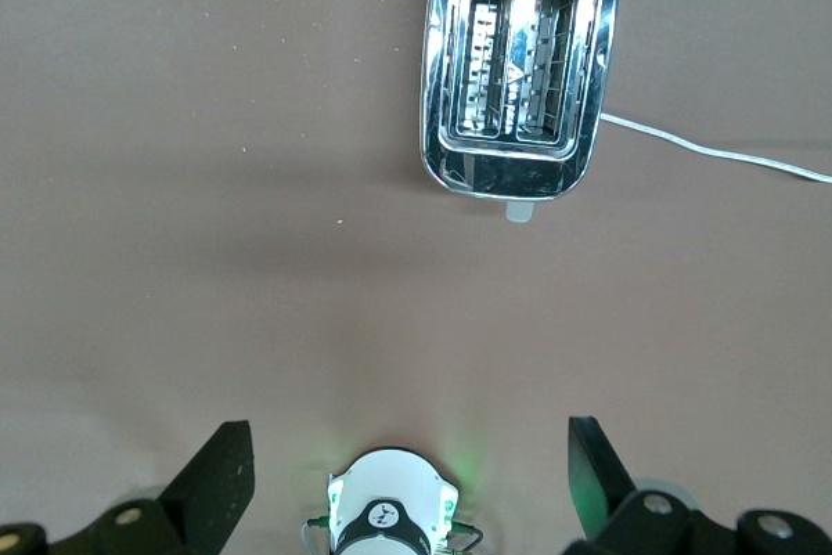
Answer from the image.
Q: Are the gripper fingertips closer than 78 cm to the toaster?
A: Yep.
